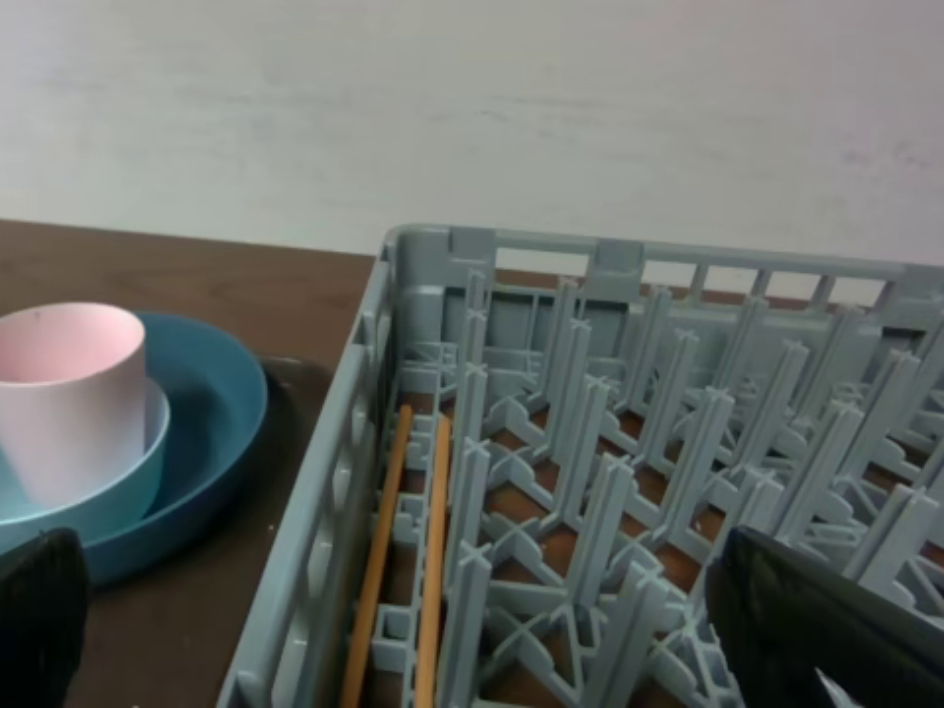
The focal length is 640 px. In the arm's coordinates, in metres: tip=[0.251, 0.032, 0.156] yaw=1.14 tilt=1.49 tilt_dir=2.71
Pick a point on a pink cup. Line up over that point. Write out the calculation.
Pink cup: pixel (52, 362)
Where the gripper would land: below the picture
Error right in the picture ≈ -0.168 m
Error up in the picture ≈ 0.203 m
Picture right, in the arm's axes = (cos(yaw), sin(yaw)) = (cos(1.14), sin(1.14)) = (0.418, 0.909)
Picture up, in the arm's axes = (-sin(yaw), cos(yaw)) = (-0.909, 0.418)
Move = error right × picture right + error up × picture up = -0.168 × (0.418, 0.909) + 0.203 × (-0.909, 0.418) = (-0.255, -0.068) m
Target = tip + move = (0.251, 0.032) + (-0.255, -0.068) = (-0.004, -0.036) m
Length of the move = √((-0.255)² + (-0.068)²) = 0.264 m
Lined up before the move (within 0.02 m)? 0.264 ≥ 0.02, so no
